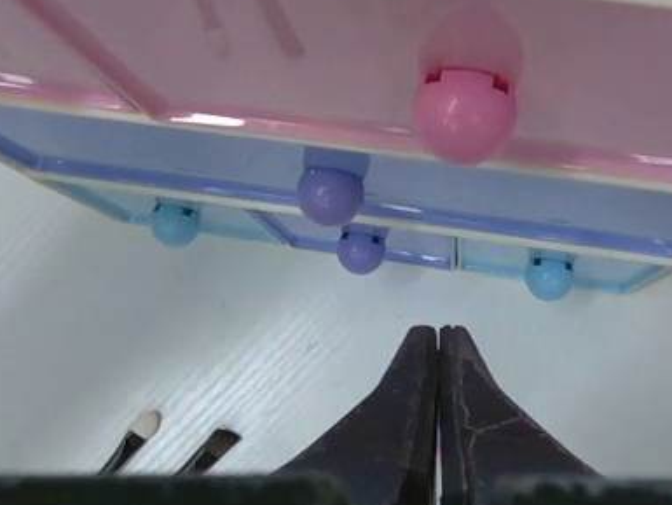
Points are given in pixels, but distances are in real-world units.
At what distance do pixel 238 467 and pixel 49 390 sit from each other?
0.295 feet

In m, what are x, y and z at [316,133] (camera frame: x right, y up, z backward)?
(-0.004, 0.026, -0.169)

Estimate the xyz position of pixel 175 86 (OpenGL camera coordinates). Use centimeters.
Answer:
(-3.2, 3.4, -16.1)

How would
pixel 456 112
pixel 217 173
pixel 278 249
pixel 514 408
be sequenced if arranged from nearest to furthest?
1. pixel 514 408
2. pixel 456 112
3. pixel 217 173
4. pixel 278 249

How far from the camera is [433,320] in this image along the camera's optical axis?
12.85 inches

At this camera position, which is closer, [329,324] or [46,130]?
[46,130]

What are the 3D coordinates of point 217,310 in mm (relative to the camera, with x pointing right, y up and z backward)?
(-51, -25, -343)

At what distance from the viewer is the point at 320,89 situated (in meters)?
0.146

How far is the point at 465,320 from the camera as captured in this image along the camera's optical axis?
0.324m

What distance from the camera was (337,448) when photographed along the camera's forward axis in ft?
0.286

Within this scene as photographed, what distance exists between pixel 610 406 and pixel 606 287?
50 millimetres

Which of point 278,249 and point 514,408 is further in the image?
point 278,249

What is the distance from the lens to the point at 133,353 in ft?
1.130

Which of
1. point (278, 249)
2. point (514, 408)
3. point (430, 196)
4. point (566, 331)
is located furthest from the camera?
point (278, 249)

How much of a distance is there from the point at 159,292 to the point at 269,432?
79 mm

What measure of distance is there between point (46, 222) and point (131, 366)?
78mm

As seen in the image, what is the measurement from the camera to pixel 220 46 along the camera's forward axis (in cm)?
13.4

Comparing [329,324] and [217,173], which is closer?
[217,173]

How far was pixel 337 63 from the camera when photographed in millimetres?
130

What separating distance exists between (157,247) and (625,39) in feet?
0.920

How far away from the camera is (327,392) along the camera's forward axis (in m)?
0.328

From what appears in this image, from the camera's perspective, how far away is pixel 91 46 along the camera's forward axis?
0.146m

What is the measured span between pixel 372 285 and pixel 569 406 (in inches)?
3.92
